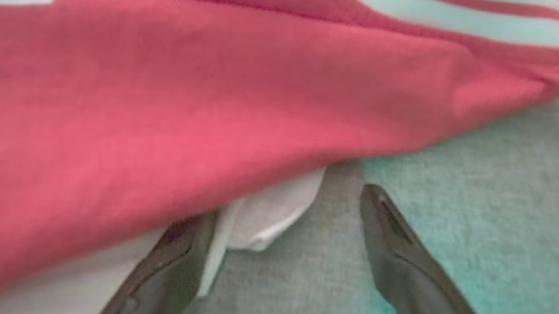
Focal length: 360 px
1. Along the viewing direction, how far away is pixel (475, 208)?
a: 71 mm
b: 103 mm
b: 103 mm
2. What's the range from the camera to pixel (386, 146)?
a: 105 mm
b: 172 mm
a: 105 mm
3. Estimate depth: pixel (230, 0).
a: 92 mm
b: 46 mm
a: 92 mm
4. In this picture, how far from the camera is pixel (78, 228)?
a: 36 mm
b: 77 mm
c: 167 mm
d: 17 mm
b: 77 mm
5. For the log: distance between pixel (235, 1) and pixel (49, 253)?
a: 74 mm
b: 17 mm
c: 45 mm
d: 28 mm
a: 74 mm
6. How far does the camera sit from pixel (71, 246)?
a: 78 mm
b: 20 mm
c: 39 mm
a: 78 mm
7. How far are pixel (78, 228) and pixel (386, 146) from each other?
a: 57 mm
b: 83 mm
b: 83 mm
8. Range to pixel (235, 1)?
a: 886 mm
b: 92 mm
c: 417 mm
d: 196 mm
b: 92 mm
